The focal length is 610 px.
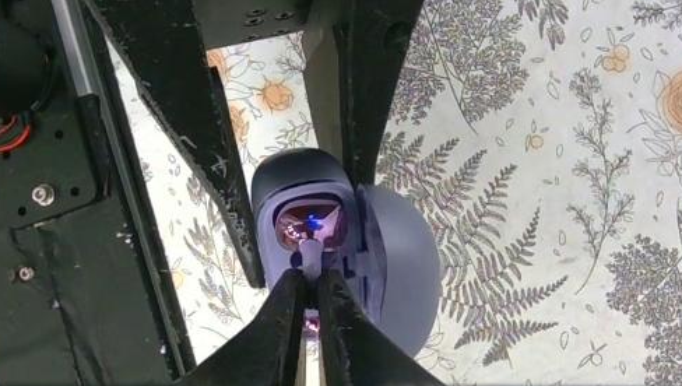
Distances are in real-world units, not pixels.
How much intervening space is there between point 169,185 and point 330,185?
26.0cm

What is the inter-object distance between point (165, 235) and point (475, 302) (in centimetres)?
19.9

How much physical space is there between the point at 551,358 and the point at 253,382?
31.9 cm

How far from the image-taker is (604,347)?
35.4 cm

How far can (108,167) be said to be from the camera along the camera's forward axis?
390mm

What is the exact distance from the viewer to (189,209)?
38.6 centimetres

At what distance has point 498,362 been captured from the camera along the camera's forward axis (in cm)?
36.0

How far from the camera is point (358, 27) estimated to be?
0.14 m

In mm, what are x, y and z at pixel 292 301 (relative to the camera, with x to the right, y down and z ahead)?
(-9, 21, 116)

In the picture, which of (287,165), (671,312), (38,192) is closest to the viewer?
(287,165)

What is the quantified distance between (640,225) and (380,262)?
0.27 metres

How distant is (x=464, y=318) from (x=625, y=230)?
106mm

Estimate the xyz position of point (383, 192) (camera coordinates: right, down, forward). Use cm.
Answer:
(1.1, 0.0, 15.4)

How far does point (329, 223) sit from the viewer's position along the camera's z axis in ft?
0.51

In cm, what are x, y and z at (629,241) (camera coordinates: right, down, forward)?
(16.7, 2.8, 35.7)

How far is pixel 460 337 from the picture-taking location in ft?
1.19

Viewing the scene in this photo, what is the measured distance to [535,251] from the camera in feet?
1.19

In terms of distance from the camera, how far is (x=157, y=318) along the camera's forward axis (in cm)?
38.2

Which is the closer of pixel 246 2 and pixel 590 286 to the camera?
pixel 246 2

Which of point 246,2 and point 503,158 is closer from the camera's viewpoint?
point 246,2

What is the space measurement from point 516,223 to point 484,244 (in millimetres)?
23

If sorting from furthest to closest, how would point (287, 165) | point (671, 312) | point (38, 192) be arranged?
point (38, 192), point (671, 312), point (287, 165)

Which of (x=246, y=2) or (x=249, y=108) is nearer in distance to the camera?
(x=246, y=2)
